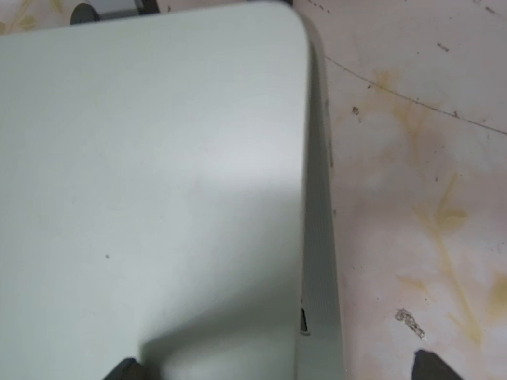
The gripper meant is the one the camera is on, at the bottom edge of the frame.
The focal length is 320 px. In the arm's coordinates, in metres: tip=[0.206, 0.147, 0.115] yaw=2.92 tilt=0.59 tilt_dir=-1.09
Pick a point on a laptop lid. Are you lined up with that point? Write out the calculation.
Laptop lid: pixel (67, 157)
Spot straight below the gripper: (318, 319)
Error right in the picture ~ -0.068 m
Error up in the picture ~ 0.060 m
Picture right, in the arm's axes = (cos(yaw), sin(yaw)) = (cos(2.92), sin(2.92)) = (-0.976, 0.220)
Picture up, in the arm's axes = (-sin(yaw), cos(yaw)) = (-0.220, -0.976)
Move = error right * picture right + error up * picture up = -0.068 * (-0.976, 0.220) + 0.060 * (-0.220, -0.976) = (0.053, -0.074) m
Target = tip + move = (0.206, 0.147) + (0.053, -0.074) = (0.259, 0.073) m
Distance to move = sqrt(0.053**2 + (-0.074)**2) = 0.091 m
Lined up (within 0.02 m)? 0.091 >= 0.02, so no
